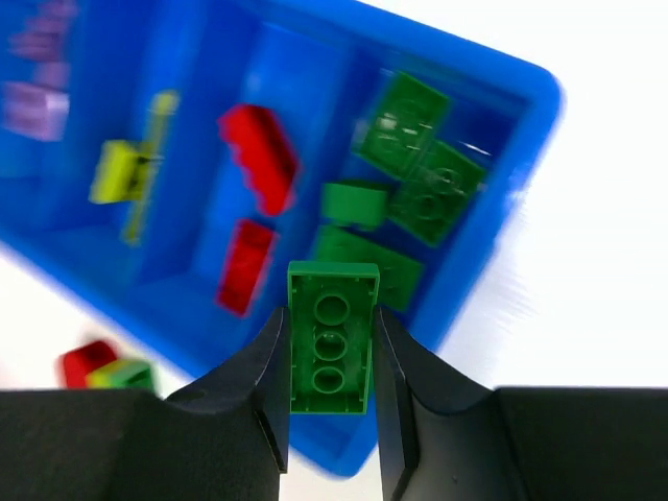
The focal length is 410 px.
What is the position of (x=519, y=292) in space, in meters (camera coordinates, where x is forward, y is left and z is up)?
(0.231, -0.100, -0.021)

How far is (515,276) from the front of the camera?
230 millimetres

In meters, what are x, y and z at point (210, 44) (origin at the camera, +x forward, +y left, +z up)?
(0.220, 0.071, 0.114)

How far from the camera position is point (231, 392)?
74 millimetres

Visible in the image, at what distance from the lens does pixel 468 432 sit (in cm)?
4.5

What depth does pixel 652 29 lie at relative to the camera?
0.187 meters

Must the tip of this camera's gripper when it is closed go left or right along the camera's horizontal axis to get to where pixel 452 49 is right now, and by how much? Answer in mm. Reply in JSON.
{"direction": "right", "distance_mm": 42}

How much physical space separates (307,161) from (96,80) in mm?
164

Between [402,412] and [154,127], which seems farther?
[154,127]

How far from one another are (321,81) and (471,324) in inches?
6.65

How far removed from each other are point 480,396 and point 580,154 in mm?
184

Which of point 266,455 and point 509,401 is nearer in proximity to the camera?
point 509,401

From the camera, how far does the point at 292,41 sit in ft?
0.798

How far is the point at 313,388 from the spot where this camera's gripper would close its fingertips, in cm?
3.4

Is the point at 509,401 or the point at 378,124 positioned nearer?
the point at 509,401

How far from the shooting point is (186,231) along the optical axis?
0.280 metres

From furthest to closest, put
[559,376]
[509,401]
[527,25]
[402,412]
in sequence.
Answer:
[559,376] > [527,25] > [402,412] > [509,401]

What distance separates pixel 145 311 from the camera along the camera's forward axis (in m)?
0.241

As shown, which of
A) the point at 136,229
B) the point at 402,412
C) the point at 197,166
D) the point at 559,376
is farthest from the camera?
the point at 136,229

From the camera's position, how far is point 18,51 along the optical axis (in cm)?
26.6

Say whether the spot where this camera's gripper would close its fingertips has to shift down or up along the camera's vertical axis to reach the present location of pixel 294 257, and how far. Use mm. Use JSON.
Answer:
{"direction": "up", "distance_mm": 21}

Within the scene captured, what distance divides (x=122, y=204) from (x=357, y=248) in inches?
7.62

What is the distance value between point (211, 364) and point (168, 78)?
0.640 ft

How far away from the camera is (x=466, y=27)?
0.213 m

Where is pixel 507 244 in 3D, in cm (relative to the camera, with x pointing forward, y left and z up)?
(22.8, -9.3, 0.6)

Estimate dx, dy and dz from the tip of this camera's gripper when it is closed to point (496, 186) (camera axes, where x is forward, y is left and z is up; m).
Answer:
(0.001, -0.059, 0.047)

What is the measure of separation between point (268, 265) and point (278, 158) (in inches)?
2.49
